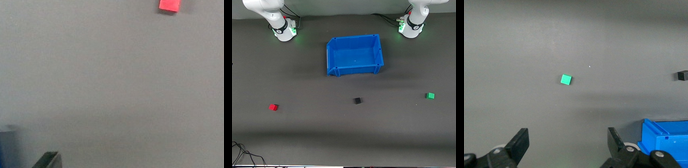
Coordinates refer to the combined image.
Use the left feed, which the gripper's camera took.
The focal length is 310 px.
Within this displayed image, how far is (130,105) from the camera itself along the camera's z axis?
2.129 ft

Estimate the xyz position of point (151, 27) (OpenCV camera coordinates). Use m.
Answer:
(0.078, -0.111, 0.603)

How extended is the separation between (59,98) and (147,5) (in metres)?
0.266

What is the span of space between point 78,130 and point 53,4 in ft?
0.873

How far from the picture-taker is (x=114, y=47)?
628 millimetres

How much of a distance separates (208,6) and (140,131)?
292 millimetres

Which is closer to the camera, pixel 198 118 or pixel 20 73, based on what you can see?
pixel 198 118

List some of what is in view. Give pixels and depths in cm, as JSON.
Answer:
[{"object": "red cube", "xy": [170, 2], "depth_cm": 55.3}]

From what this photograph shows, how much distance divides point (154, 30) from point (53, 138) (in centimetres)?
31.6

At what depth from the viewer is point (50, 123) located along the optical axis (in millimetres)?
696

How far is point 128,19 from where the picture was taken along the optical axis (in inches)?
23.98

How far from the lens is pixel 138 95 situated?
2.102 feet

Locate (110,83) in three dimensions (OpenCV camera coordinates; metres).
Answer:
(-0.001, -0.002, 0.647)

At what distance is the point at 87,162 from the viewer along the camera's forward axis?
69.9 centimetres

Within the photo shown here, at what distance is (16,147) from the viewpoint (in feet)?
2.382

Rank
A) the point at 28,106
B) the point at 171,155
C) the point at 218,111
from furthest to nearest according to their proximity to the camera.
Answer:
1. the point at 28,106
2. the point at 171,155
3. the point at 218,111

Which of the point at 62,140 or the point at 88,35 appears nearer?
the point at 88,35

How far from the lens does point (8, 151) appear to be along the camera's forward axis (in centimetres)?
73.2
